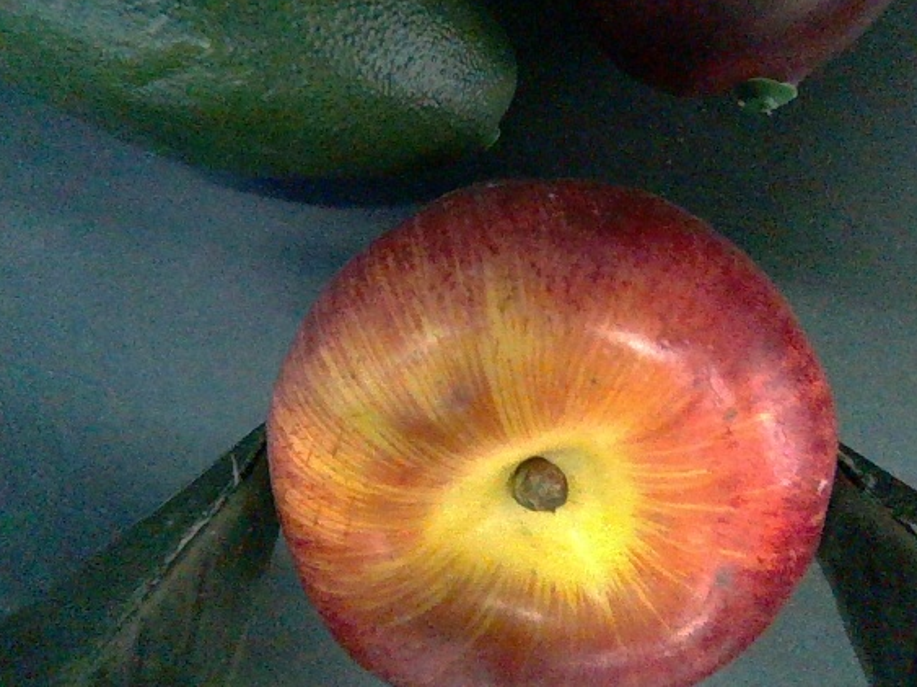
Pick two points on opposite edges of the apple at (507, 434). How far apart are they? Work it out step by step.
Physical size ≈ 6.8 cm
Endpoints: (267, 434), (834, 434)
Size in pixels = 834 − 267 = 567 px
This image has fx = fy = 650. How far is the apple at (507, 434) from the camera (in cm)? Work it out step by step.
Depth = focal length × physical size / size in pixels = 650 × 6.8 / 567 = 7.8 cm
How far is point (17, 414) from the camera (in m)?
0.133
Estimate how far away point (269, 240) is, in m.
0.131
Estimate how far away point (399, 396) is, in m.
0.071
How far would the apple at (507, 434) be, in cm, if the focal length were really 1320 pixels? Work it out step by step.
Depth = focal length × physical size / size in pixels = 1320 × 6.8 / 567 = 15.8 cm
